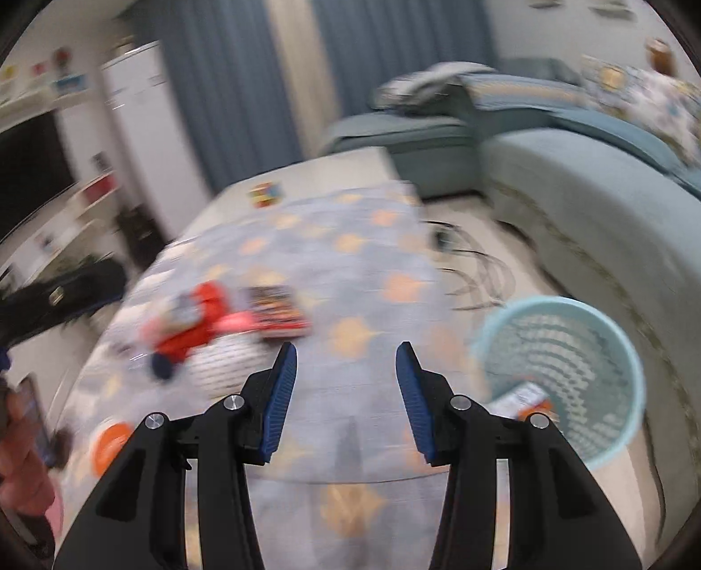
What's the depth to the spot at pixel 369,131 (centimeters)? Looks like 114.2 cm.
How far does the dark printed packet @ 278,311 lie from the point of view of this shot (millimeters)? The camera is 310 mm from the dark printed packet @ 278,311.
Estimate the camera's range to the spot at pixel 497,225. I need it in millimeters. Its depth is about 1073 mm.
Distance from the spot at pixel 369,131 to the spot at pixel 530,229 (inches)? Approximately 32.4 in.
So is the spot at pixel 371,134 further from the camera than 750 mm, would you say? yep
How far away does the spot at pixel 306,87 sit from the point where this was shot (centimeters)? 174.7 cm, roughly.
